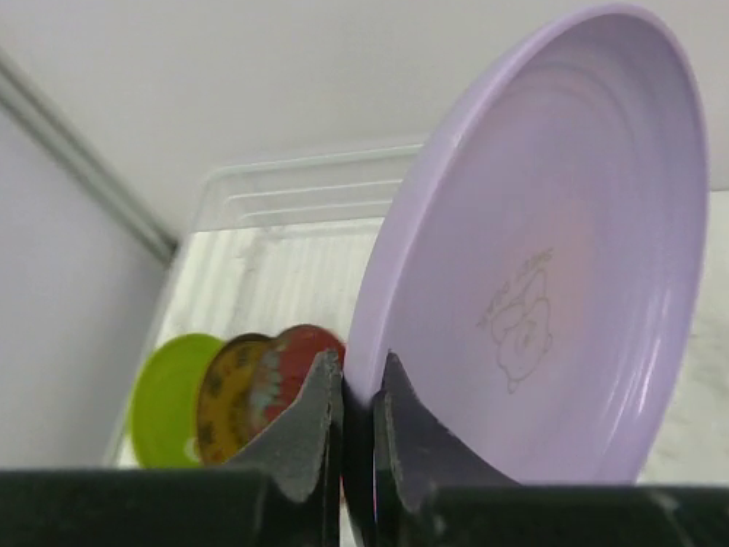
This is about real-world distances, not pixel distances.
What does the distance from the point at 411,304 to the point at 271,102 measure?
1.484 ft

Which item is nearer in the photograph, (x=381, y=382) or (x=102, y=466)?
(x=381, y=382)

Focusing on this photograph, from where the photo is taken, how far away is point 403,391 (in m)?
0.111

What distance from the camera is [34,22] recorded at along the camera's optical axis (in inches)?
19.67

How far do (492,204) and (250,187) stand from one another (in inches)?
21.03

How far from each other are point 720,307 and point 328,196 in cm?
41.0

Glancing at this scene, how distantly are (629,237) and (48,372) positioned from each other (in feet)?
1.903

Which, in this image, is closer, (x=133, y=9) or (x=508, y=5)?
(x=508, y=5)

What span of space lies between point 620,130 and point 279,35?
36.7cm

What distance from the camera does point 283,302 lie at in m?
0.650

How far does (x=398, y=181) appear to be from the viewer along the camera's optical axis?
0.625 metres

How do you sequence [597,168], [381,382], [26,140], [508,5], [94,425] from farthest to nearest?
[94,425] > [26,140] > [508,5] > [597,168] > [381,382]

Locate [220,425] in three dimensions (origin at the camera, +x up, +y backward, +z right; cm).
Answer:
(-12.2, -45.4, -11.5)

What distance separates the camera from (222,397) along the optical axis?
46.5 cm

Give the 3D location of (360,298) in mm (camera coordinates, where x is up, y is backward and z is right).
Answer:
(-5, -117, -1)

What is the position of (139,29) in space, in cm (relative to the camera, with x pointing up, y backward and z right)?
(20.8, -49.5, -19.3)

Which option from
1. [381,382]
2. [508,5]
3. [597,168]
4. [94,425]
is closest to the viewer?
[381,382]

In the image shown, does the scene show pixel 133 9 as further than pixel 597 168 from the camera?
Yes

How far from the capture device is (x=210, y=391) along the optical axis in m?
0.463

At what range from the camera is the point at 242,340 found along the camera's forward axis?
49.6 centimetres

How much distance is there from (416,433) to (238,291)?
0.609m

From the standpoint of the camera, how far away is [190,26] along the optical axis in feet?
1.604

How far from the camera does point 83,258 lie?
2.111 feet
